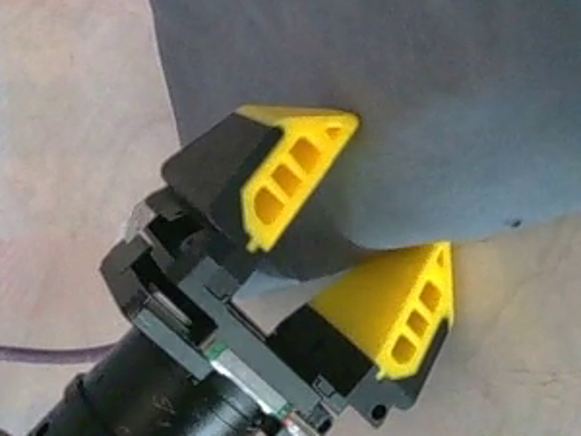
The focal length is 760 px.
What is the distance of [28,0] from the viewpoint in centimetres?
58.6

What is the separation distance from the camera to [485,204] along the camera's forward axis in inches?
9.22

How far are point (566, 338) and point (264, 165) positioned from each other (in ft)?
0.39

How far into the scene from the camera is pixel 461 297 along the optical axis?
291 mm

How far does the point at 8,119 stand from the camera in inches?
24.85

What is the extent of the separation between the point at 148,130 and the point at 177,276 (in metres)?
0.26

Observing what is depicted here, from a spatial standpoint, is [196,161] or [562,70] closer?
[562,70]

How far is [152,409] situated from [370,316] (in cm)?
8.4

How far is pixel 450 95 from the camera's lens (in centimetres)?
22.5

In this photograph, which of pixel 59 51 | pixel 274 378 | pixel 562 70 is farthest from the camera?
pixel 59 51

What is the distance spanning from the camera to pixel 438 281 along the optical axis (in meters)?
0.28

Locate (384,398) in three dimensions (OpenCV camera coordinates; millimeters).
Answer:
(32, 61, 259)

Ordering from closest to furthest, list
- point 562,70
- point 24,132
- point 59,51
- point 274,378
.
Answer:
point 562,70, point 274,378, point 59,51, point 24,132

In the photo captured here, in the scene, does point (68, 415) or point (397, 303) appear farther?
point (397, 303)

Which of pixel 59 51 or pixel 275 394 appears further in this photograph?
pixel 59 51

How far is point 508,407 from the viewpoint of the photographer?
0.28 meters

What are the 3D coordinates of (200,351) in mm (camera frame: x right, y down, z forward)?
(-26, 38, 220)

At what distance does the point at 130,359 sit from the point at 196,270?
4.3cm

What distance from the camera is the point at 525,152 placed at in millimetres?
216

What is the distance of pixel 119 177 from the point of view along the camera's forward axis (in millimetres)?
491

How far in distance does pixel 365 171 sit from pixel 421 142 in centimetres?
2.6

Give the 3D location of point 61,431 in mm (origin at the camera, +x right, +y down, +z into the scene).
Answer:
(-71, 66, 237)

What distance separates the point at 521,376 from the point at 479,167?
89 millimetres
